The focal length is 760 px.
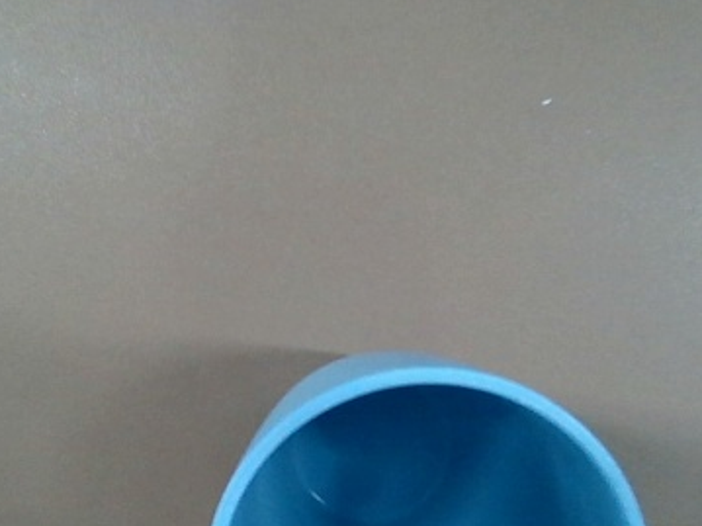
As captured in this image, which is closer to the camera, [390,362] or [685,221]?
[390,362]

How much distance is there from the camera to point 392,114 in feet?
0.769

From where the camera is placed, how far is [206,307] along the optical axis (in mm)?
231

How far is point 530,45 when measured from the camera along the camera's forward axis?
0.237 meters

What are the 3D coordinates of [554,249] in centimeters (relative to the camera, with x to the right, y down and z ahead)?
(6.1, -0.4, 23.8)

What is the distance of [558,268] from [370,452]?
0.263ft

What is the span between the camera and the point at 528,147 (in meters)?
0.237

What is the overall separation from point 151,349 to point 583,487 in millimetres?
135

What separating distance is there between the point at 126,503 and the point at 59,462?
0.025 meters

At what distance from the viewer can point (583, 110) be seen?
0.781 ft

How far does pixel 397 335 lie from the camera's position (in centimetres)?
23.5

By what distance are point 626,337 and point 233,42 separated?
0.489ft

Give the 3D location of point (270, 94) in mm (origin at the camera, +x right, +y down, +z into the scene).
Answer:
(-24, -50, 232)

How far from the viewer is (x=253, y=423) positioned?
0.761ft

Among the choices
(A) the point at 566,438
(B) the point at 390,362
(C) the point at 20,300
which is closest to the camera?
(A) the point at 566,438

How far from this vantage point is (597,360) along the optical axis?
23.9 centimetres

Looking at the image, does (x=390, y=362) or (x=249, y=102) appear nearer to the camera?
(x=390, y=362)

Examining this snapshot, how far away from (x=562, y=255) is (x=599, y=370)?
0.038 m

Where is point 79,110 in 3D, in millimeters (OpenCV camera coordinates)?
(-82, -46, 228)

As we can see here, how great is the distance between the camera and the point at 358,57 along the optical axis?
0.234m

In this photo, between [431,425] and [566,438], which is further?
[431,425]

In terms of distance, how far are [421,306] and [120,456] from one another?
0.347ft

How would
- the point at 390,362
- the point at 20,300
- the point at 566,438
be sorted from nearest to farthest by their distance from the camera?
1. the point at 566,438
2. the point at 390,362
3. the point at 20,300
